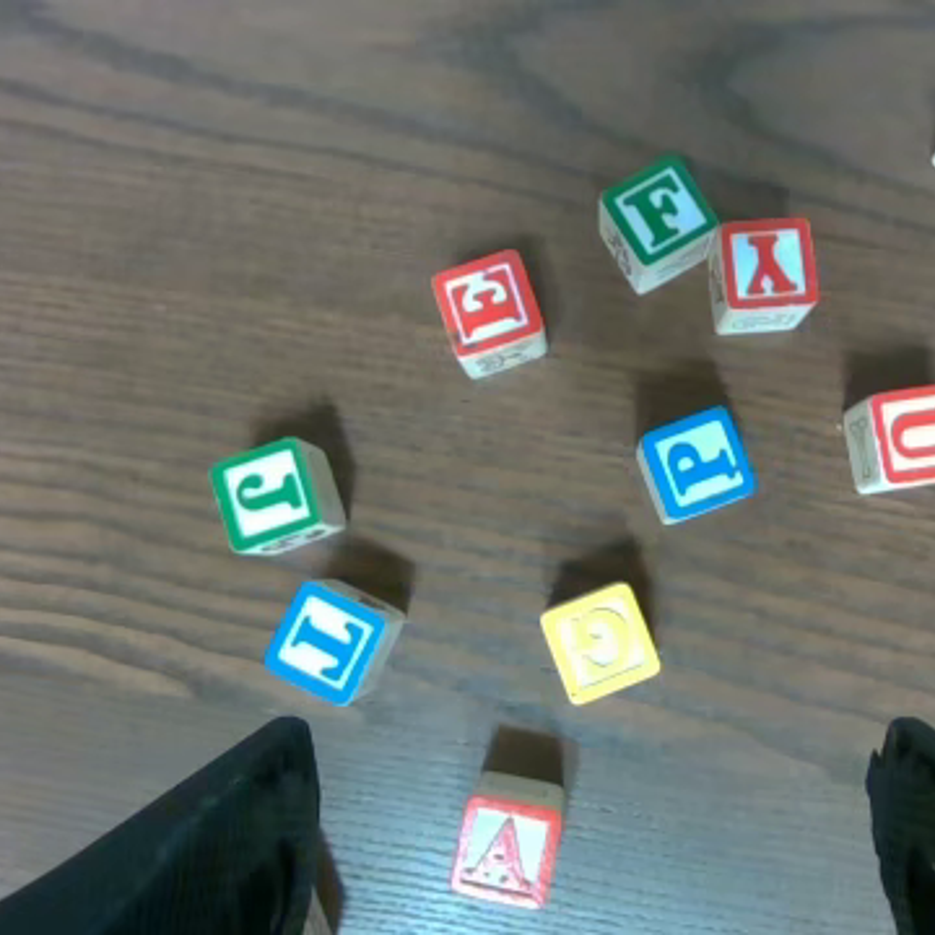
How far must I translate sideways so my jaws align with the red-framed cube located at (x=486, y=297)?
left: 32 millimeters

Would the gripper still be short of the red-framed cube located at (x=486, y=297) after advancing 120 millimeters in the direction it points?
yes

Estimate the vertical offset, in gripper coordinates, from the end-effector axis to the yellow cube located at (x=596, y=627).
down: 87 millimeters

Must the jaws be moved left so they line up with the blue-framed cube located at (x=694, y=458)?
no

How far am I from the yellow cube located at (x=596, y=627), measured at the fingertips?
168 millimeters

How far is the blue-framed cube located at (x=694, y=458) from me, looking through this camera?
269 millimeters

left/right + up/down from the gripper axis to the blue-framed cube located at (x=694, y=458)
right: 34 millimeters and down: 43 millimeters

